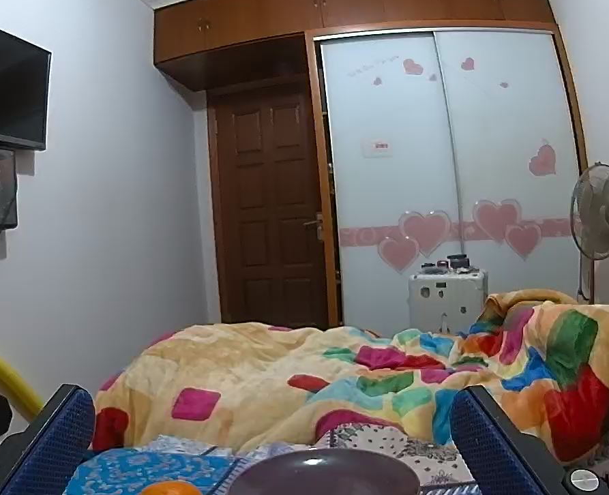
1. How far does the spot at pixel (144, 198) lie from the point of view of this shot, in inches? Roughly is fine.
Maybe 91 in.
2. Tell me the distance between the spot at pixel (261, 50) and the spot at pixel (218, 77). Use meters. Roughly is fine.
I get 0.51 m.
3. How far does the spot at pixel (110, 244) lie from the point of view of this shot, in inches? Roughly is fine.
I'd estimate 77 in.
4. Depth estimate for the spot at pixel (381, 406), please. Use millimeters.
716 mm or so.
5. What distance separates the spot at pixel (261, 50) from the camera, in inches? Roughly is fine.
Looks like 97 in.
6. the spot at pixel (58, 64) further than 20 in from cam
yes
